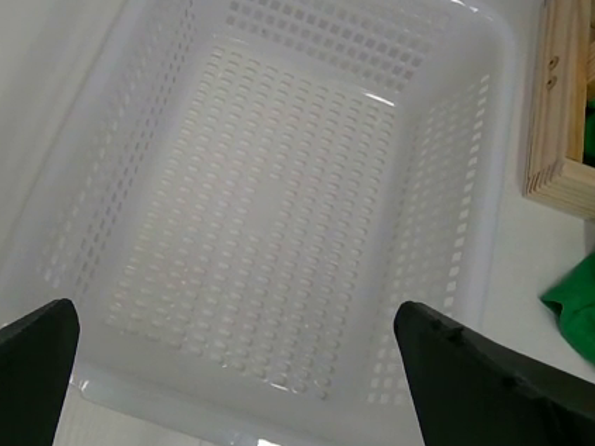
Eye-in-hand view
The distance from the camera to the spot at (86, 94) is 12.5 inches.
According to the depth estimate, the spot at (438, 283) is 14.3 inches from the camera.
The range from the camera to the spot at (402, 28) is 17.4 inches.
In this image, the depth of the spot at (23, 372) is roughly 4.2 inches.
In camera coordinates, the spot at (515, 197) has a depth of 19.9 inches.
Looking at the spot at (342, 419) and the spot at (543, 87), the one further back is the spot at (543, 87).
